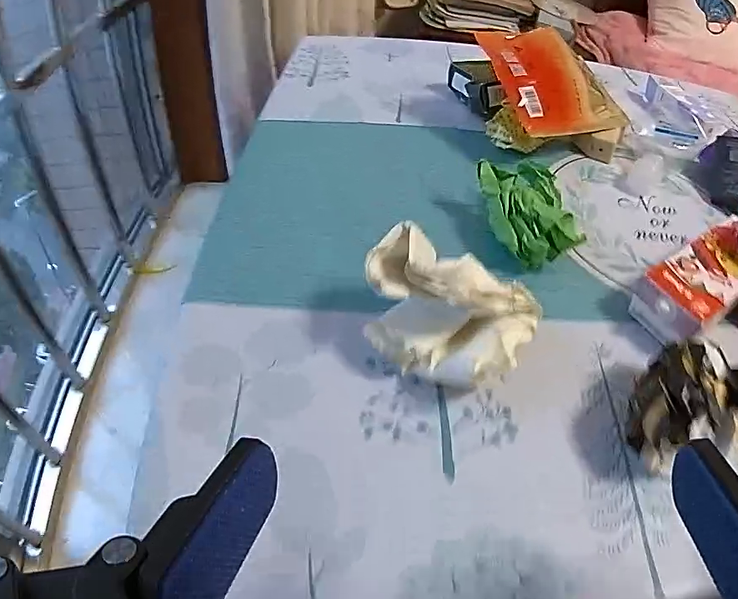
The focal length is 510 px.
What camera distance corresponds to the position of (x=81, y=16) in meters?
0.521

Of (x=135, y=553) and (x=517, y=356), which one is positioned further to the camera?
(x=517, y=356)

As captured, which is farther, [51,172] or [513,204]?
[51,172]

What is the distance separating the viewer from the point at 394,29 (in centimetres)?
133.4

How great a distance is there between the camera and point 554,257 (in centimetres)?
32.8

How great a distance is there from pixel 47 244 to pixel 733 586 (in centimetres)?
69.0

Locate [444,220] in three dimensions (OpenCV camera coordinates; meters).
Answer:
(0.054, -0.058, 0.372)

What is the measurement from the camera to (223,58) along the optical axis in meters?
0.718

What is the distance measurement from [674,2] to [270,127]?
1.170 m

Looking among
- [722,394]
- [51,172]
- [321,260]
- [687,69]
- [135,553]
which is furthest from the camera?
[687,69]

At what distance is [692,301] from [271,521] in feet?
0.890

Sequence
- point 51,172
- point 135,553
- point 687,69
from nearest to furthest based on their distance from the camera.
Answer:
point 135,553 < point 51,172 < point 687,69

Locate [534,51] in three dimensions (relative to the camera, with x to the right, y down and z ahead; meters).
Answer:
(0.138, -0.222, 0.399)

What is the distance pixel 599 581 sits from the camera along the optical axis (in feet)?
0.662

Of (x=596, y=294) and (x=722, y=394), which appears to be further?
(x=596, y=294)

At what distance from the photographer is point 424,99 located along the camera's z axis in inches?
19.59

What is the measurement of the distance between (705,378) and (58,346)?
69.7cm

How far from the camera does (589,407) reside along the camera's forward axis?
10.51 inches

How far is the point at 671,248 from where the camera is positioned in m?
0.355

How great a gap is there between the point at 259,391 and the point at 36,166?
45.9cm

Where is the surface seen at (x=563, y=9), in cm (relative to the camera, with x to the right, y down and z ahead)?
(48.1, -78.0, 113.6)

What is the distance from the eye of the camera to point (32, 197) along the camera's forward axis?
50.7 centimetres

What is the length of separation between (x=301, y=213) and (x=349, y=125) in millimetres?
131
